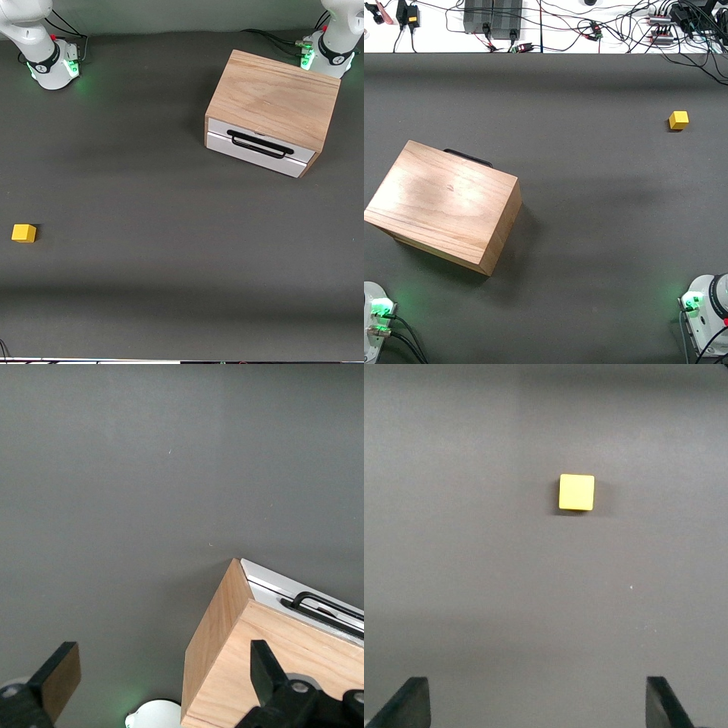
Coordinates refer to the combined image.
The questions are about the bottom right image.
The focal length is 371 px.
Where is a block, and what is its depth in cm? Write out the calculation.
Pixel: (577, 492)
Opposite edges: (574, 511), (577, 474)
Size in pixels = √((577 − 574)² + (511 − 474)²) = 37 px
Real size ≈ 5.5 cm
Distance from the camera = focal length × real size ÷ size in pixels = 371 × 5.5 ÷ 37 = 55.1 cm
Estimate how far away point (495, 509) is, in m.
0.604
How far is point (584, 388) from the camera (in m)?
0.572
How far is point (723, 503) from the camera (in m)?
0.589
